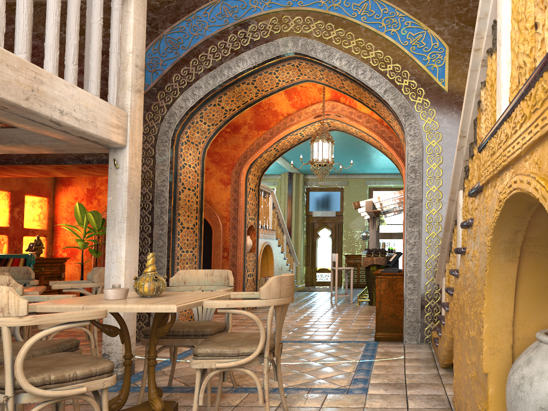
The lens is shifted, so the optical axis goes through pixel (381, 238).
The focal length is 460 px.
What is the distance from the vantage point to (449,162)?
6.87 m

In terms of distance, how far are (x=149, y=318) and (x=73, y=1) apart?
4454 mm

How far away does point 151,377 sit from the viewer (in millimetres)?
3400

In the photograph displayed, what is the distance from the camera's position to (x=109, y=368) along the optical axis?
2758 mm

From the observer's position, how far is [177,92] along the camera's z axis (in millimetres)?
7046

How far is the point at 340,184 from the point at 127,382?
1486 centimetres

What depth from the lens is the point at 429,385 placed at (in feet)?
15.1

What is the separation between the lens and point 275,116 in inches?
403

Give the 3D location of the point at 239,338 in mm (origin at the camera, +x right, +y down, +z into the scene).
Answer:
(-1130, 794, 3610)

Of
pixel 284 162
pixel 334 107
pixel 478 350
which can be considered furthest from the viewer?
pixel 284 162

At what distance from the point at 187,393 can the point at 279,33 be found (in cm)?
536

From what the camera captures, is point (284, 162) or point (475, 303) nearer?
point (475, 303)

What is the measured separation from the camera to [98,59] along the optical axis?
4441mm

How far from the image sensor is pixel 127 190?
15.9ft

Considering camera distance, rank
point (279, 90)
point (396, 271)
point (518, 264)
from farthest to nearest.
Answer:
1. point (279, 90)
2. point (396, 271)
3. point (518, 264)

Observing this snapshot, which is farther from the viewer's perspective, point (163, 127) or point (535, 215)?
point (163, 127)

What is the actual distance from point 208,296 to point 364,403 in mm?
1664

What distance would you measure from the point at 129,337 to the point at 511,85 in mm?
3164

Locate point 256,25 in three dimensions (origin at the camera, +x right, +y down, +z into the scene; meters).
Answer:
(-2.03, -3.27, 7.03)

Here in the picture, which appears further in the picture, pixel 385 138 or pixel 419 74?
pixel 385 138

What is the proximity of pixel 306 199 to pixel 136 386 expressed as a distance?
13.9 metres

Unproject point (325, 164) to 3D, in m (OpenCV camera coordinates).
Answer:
(-1.21, -1.49, 9.25)

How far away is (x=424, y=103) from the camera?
6905mm
